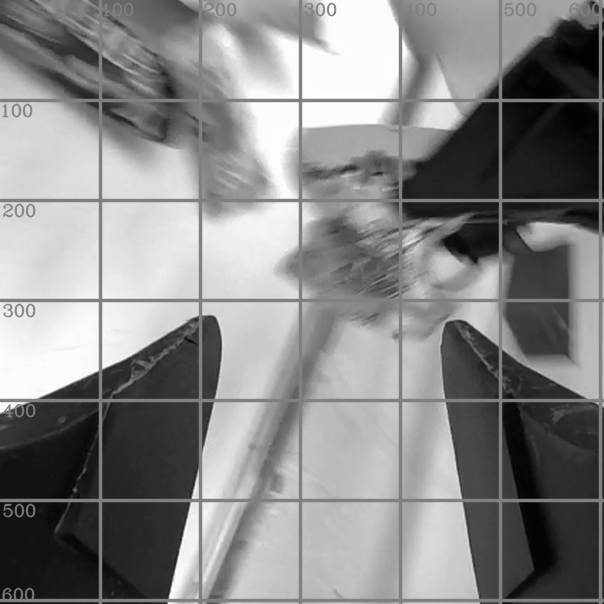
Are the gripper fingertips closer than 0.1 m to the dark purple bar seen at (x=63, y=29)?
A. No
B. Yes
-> A
